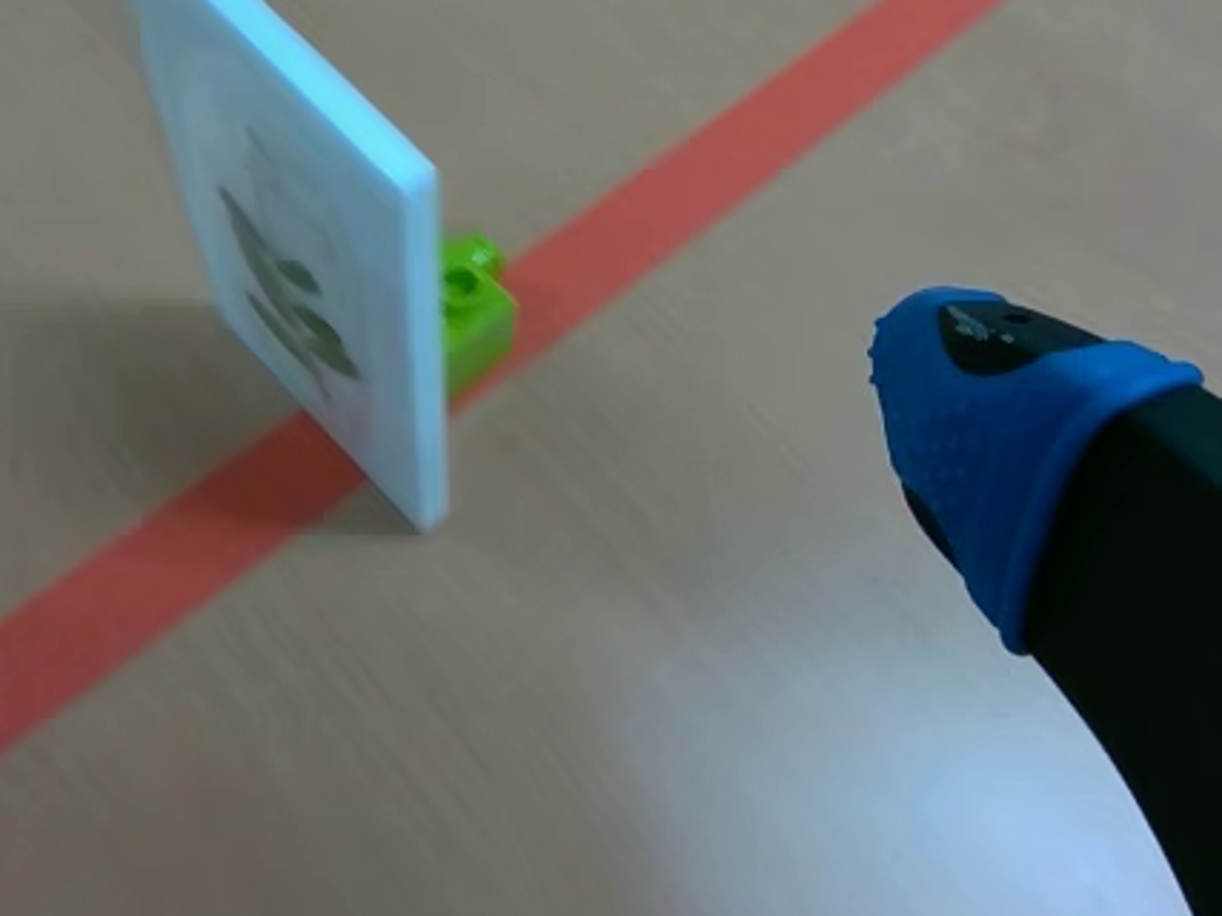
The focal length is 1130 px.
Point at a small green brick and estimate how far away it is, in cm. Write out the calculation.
Pixel: (479, 307)
Opposite edges: (474, 235), (483, 372)
Size in the image = √((483 - 474)² + (372 - 235)²) = 137 px
True size ≈ 2.7 cm
Distance = focal length × true size / size in the image = 1130 × 2.7 / 137 = 22.3 cm
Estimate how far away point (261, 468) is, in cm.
21.2
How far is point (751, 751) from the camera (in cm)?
18.8
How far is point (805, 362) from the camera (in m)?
0.228
